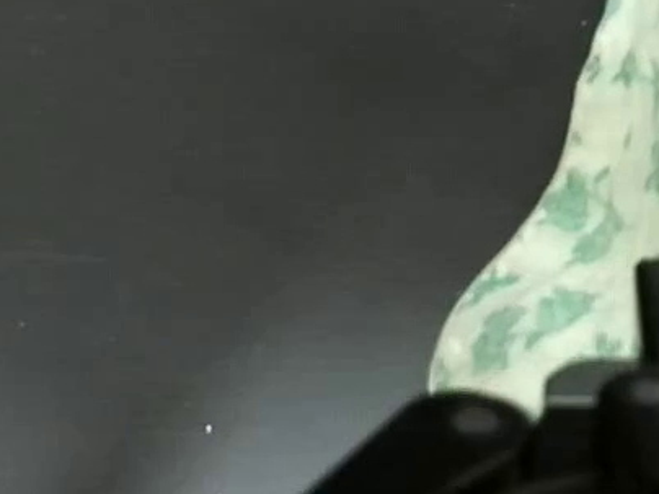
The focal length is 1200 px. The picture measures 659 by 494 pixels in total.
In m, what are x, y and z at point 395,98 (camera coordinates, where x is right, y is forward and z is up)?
(0.018, 0.322, 0.040)

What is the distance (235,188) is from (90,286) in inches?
2.46

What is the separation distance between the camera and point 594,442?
0.405 ft

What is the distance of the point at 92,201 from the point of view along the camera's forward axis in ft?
1.215

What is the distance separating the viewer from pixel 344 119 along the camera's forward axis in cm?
33.0

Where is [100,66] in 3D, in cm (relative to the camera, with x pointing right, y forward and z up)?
(-6.0, 34.7, 5.0)

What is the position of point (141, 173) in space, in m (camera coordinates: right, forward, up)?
(-0.052, 0.360, 0.021)

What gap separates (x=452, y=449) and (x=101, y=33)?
0.250m

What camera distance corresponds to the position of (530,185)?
1.053 feet

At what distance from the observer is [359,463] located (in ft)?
0.373

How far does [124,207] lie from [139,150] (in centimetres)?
2.1

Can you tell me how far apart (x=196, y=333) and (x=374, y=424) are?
0.061 meters

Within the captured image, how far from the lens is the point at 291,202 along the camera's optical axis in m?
0.348

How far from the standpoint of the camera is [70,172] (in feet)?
1.206

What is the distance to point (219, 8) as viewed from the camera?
12.83 inches

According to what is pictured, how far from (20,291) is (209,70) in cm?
10.4

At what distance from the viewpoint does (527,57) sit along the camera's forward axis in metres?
0.303

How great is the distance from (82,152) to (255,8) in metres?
0.073
